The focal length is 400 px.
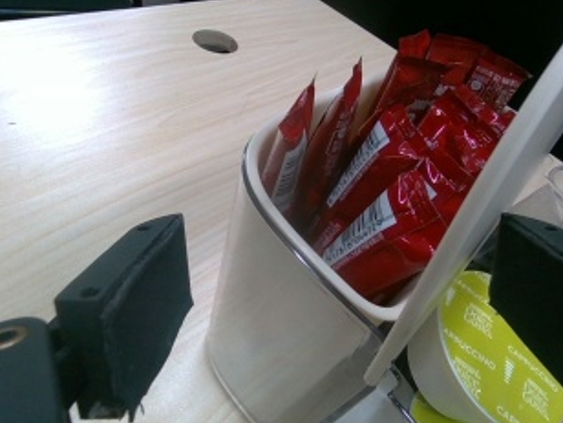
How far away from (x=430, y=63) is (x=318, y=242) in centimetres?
8.5

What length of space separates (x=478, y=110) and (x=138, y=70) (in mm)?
302

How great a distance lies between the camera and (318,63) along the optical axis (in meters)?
0.466

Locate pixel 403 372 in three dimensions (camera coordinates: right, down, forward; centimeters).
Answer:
(4.6, 6.0, 14.7)

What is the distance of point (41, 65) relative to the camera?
13.05 inches

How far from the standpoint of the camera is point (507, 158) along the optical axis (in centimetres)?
5.2

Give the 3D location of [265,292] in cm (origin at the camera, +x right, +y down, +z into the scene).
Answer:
(-0.5, 2.6, 13.0)

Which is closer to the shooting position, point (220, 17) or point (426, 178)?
point (426, 178)

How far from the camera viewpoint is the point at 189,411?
7.67 inches

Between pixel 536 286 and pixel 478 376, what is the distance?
5.8 cm

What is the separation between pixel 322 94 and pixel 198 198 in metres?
0.158

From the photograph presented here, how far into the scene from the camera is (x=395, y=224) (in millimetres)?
108

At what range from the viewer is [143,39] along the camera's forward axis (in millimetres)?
396

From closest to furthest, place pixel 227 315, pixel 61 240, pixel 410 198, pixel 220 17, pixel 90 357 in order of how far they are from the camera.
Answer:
1. pixel 90 357
2. pixel 410 198
3. pixel 227 315
4. pixel 61 240
5. pixel 220 17

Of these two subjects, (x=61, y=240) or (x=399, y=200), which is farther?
(x=61, y=240)

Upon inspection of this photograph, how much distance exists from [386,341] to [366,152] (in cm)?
6.8

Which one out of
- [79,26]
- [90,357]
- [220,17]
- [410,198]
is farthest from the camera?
[220,17]

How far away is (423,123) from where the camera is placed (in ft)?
0.515

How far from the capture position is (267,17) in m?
0.509

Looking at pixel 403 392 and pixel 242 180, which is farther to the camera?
pixel 403 392

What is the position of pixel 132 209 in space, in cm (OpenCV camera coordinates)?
(-9.6, -0.1, 26.3)

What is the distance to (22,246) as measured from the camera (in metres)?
0.228

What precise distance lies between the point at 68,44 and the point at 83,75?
0.049 meters
